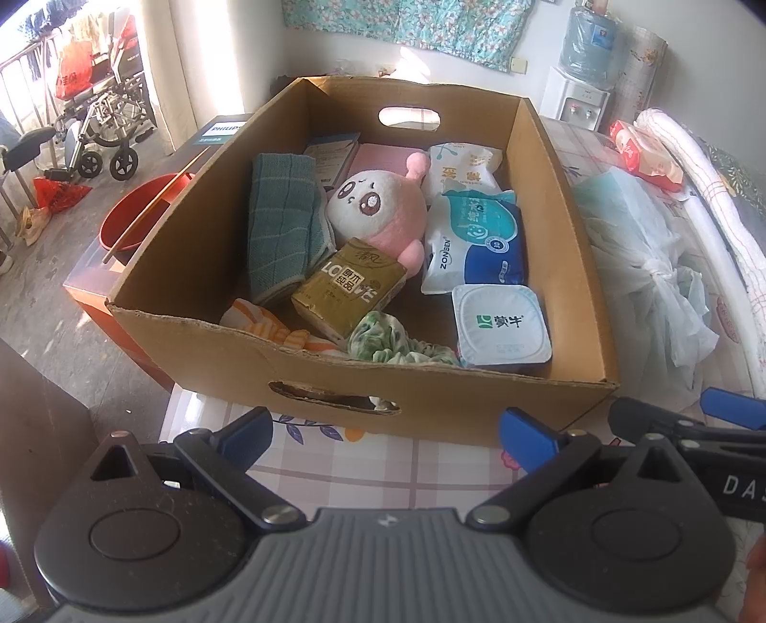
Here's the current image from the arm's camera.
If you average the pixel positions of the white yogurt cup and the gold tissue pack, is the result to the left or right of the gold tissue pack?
Right
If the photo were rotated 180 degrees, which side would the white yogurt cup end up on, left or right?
Left
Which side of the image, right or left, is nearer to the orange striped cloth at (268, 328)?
Left
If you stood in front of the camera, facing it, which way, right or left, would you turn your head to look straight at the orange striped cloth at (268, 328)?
Right
